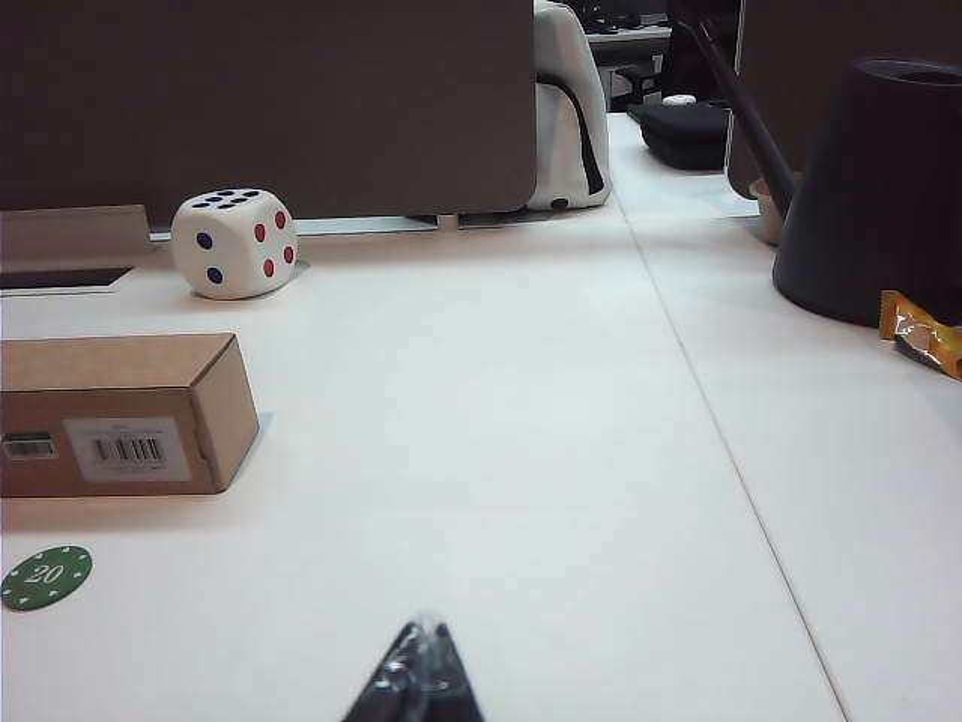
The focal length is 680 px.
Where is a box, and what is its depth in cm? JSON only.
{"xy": [122, 414], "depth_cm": 35.2}
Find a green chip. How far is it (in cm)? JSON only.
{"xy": [45, 575], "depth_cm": 32.4}
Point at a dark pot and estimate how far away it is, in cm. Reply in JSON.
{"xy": [872, 181], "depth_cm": 48.0}
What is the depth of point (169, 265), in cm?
71.2
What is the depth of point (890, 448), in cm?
37.9
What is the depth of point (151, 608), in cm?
30.5
